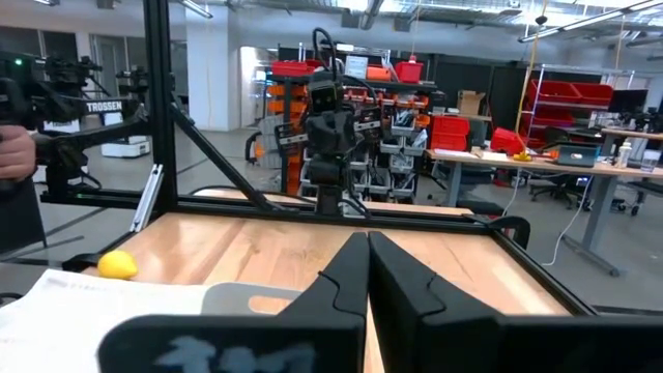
### Estimate how far from the lens the surface at x=643, y=18 is. Answer in a sentence.
From where the picture was taken, the surface at x=643, y=18 is about 431.1 cm away.

### Which one is deeper in the image, the surface at x=412, y=214 or the surface at x=115, y=256? Answer in a sentence.
Between the surface at x=115, y=256 and the surface at x=412, y=214, the more distant from the lens is the surface at x=412, y=214.

### Would you say the surface at x=169, y=176 or the surface at x=561, y=181 is farther from the camera? Answer in a sentence.
Ranking the surface at x=169, y=176 and the surface at x=561, y=181 by depth, the farther comes out as the surface at x=561, y=181.

